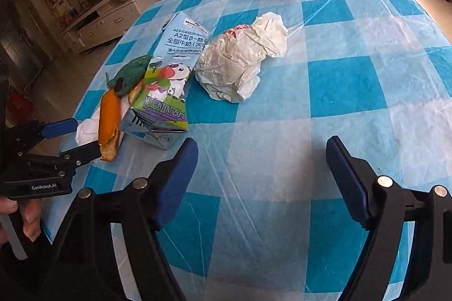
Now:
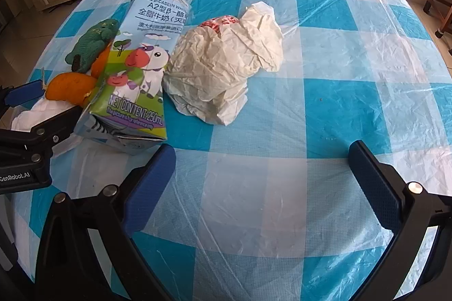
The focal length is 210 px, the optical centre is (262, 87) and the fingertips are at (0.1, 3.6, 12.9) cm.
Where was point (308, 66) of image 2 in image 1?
[310, 52]
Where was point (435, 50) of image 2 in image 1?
[430, 22]
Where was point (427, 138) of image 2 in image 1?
[424, 92]
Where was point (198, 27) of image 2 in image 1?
[221, 35]
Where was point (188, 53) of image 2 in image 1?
[214, 52]
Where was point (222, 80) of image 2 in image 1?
[238, 65]
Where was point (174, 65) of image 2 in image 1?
[205, 62]
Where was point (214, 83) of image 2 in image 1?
[233, 68]
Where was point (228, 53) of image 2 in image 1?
[241, 46]
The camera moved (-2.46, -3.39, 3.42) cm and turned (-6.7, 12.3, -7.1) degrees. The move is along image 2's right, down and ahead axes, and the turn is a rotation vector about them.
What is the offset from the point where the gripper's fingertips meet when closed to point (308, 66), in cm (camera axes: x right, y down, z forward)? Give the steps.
Same point in image 1: (310, 52)
Lens distortion: small
Without the rotation = (310, 52) rotated by (6.7, -12.3, 7.1) degrees = (270, 31)
Disparity in x = 270 - 308 = -38 px
Pixels from centre = 270 - 262 = 8 px
Depth = (focal length * move right - pixels from centre * move ahead) / disparity = (210 * (-2.46) - 8 * 3.42) / (-38) = (-516.6 - 27.36) / (-38) = -543.96 / (-38) = 14.3 cm
Right of the camera = (x - centre x) * depth / focal length = (308 - 262) * 14.3 / 210 = 3.1 cm
Down from the camera = (y - centre y) * depth / focal length = (66 - 87) * 14.3 / 210 = -1.4 cm
From the fingertips = (right, down, depth) - fingertips = (3.1, -1.4, 14.3) - (0.1, 3.6, 12.9) = (3.0, -5.0, 1.4) cm
Between the fingers? no
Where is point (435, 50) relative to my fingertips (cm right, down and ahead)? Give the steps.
Same point in image 1: (430, 22)
Lens distortion: large, but it has little effect on this depth
Without the rotation = (430, 22) rotated by (6.7, -12.3, 7.1) degrees = (377, 22)
Disparity in x = 377 - 435 = -58 px
Pixels from centre = 377 - 262 = 115 px
Depth = (focal length * move right - pixels from centre * move ahead) / disparity = (210 * (-2.46) - 115 * 3.42) / (-58) = (-516.6 - 393.3) / (-58) = -909.9 / (-58) = 15.7 cm
Right of the camera ~ 17.7 cm
Down from the camera ~ -3.7 cm
From the fingertips = (right, down, depth) - fingertips = (17.7, -3.7, 15.7) - (0.1, 3.6, 12.9) = (17.6, -7.3, 2.8) cm
Between the fingers? no
